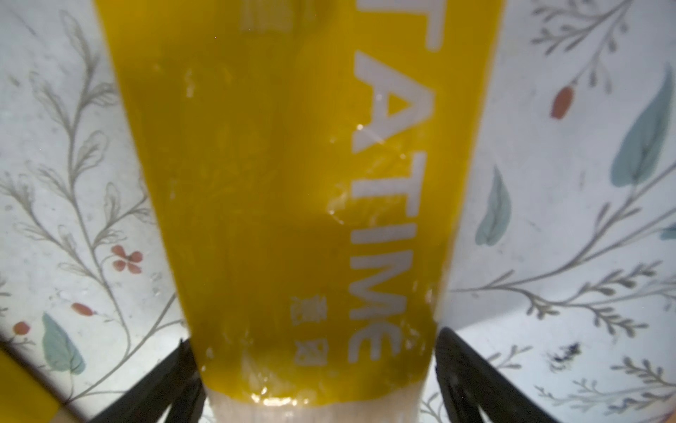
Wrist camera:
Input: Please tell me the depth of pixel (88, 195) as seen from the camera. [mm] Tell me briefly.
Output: The distance from the camera to pixel (88, 195) is 79 mm.
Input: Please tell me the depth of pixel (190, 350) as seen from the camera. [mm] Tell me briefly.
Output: The distance from the camera to pixel (190, 350) is 77 mm.
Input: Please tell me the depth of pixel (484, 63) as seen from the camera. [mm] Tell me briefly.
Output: The distance from the camera to pixel (484, 63) is 65 mm.
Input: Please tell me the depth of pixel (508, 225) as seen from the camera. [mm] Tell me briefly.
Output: The distance from the camera to pixel (508, 225) is 82 mm.
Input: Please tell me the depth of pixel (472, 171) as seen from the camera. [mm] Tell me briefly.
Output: The distance from the camera to pixel (472, 171) is 75 mm.
